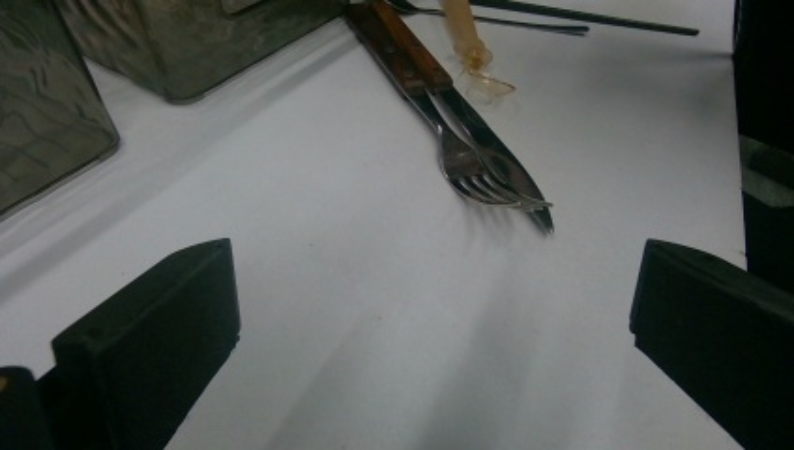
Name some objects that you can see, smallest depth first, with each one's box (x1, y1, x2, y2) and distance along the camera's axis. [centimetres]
clear plastic container: [0, 0, 118, 219]; 14.8 cm
clear plastic container: [56, 0, 346, 103]; 18.2 cm
metal fork: [408, 94, 551, 212]; 19.3 cm
knife with wooden handle: [371, 0, 554, 232]; 20.0 cm
knife with wooden handle: [345, 4, 429, 99]; 22.7 cm
translucent tan plastic wrapper: [440, 0, 515, 103]; 25.6 cm

